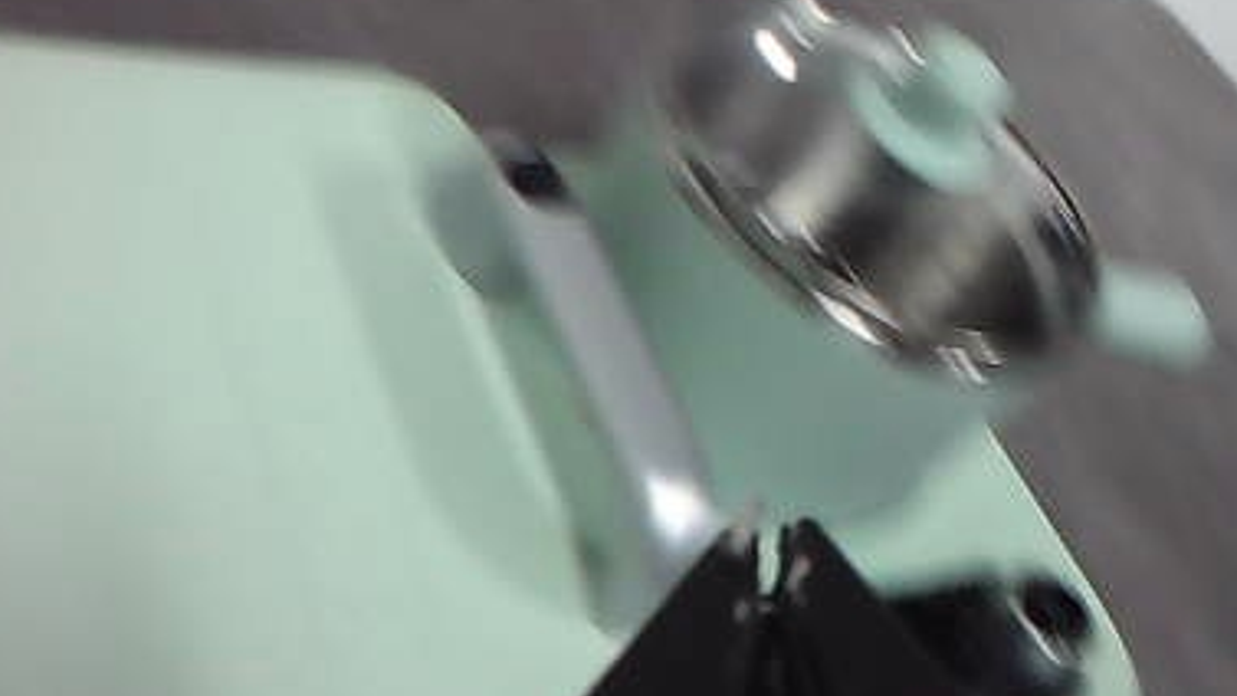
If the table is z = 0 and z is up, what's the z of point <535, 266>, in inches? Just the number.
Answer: 4.9
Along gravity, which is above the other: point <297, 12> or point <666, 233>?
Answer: point <666, 233>
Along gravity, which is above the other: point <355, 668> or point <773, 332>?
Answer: point <773, 332>
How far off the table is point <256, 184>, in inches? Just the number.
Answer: 3.4
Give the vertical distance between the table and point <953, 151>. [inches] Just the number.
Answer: 6.6
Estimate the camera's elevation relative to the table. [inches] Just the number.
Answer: 14.3
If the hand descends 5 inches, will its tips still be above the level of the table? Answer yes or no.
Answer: yes
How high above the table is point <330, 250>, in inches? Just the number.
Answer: 3.4
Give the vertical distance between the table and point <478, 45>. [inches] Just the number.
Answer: 0.0
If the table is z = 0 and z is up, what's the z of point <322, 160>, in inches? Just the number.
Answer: 3.4
